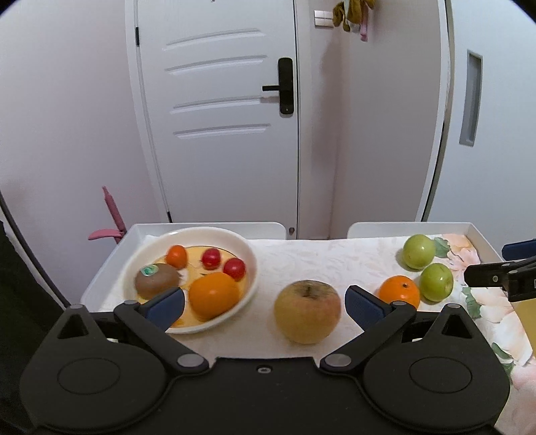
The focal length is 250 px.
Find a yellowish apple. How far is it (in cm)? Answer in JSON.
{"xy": [307, 310], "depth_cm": 23.2}
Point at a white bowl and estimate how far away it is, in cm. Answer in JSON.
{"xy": [249, 264], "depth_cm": 35.0}
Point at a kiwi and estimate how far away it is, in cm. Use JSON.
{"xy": [156, 279], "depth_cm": 29.9}
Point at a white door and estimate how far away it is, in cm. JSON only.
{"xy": [227, 117], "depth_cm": 110.7}
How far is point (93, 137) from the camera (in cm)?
78.1
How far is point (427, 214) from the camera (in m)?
0.464
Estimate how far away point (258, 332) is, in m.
0.278
